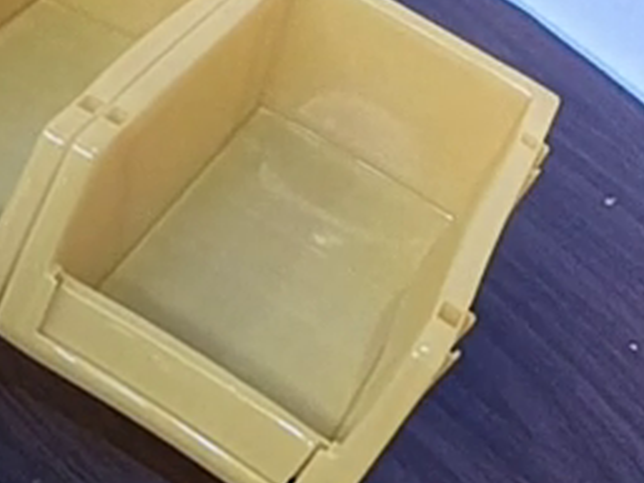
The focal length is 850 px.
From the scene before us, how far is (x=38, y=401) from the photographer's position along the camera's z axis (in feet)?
0.877

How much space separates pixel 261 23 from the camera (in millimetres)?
311

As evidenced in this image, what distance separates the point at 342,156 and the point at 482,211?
11.3cm

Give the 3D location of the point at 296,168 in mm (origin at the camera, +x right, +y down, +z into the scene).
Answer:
(-10, -30, 357)

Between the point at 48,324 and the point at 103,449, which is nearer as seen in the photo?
the point at 48,324

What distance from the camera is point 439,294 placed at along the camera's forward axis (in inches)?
9.46

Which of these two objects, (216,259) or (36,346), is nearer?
(36,346)

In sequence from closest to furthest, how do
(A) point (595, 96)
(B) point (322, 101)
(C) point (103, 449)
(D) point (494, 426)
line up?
1. (C) point (103, 449)
2. (D) point (494, 426)
3. (B) point (322, 101)
4. (A) point (595, 96)

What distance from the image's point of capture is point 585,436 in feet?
1.056

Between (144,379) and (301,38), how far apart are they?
0.161 meters

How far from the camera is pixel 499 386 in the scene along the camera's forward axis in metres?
0.324

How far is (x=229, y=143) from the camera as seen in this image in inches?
13.96

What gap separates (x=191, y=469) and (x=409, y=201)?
15.4 cm

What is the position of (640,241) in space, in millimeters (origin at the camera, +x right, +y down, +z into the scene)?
(156, -4, 399)

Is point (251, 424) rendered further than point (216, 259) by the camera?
No

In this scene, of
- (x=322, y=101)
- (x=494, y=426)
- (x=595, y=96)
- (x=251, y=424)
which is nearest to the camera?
(x=251, y=424)

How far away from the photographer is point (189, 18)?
28.2cm

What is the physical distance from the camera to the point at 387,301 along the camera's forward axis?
0.328 m

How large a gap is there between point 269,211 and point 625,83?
0.928 ft

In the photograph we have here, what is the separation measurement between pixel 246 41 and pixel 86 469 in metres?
0.161

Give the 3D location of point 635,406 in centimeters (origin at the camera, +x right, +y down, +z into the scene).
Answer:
(13.3, 6.5, 33.9)

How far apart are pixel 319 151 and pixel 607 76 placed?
21.2 centimetres

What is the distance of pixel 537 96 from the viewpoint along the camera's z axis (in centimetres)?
30.9
